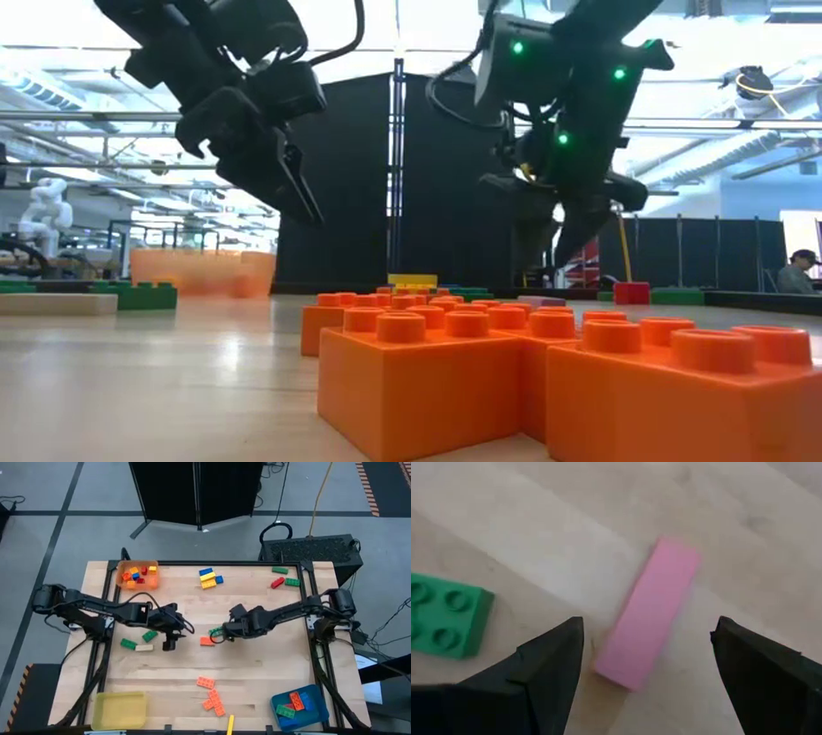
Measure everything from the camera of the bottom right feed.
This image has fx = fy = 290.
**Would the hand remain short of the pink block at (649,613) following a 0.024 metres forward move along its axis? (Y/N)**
Y.

